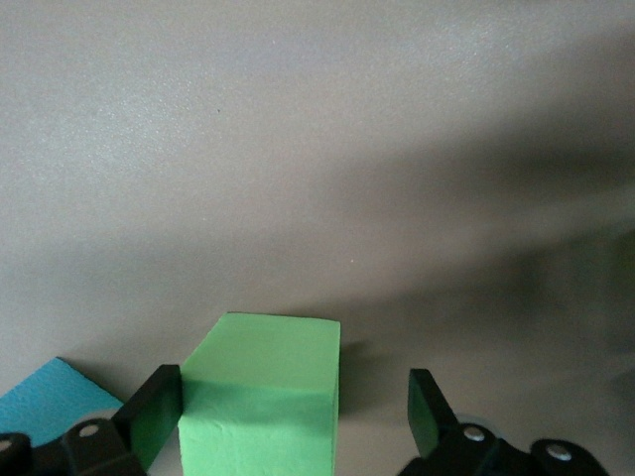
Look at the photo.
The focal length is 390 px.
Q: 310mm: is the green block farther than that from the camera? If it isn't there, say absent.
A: No
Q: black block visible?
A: No
